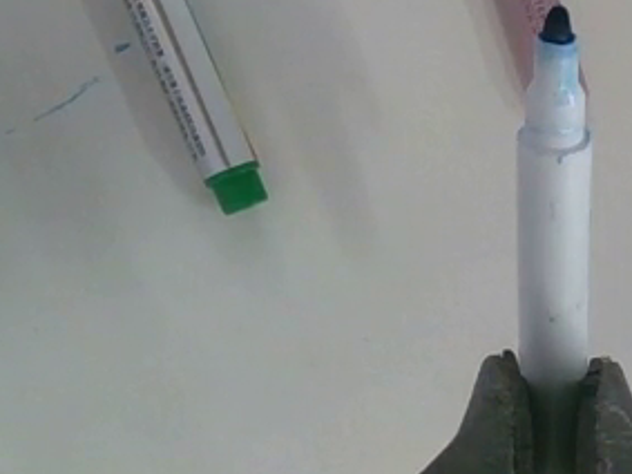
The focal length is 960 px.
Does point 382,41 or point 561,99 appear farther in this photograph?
point 382,41

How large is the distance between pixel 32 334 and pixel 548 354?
104mm

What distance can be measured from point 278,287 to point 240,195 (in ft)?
0.07

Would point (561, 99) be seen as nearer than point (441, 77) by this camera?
Yes

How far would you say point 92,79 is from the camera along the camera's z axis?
0.19 meters

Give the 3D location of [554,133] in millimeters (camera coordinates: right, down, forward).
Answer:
(26, -11, 103)

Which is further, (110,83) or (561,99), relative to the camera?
(110,83)

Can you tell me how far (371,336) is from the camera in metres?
0.20

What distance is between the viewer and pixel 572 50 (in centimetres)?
10.1

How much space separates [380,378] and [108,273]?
5.5 centimetres

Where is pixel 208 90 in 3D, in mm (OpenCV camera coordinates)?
(-18, -27, 187)

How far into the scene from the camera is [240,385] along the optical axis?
0.635 feet

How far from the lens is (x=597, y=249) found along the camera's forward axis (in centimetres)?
20.9

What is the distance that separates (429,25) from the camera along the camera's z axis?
0.20m

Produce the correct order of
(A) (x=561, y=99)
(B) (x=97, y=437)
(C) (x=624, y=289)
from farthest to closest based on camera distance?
(C) (x=624, y=289), (B) (x=97, y=437), (A) (x=561, y=99)

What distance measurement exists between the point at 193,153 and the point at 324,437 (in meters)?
0.06

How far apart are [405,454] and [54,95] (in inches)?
3.73

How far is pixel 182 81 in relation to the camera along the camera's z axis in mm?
187

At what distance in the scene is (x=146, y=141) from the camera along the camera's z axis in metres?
0.19

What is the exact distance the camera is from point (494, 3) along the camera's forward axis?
20.8 cm

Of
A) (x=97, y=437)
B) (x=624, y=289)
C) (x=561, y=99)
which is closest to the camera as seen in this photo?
(x=561, y=99)

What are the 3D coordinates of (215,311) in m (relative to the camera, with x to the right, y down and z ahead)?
(-0.018, 0.014, 0.194)

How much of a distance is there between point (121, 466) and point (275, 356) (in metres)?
0.03
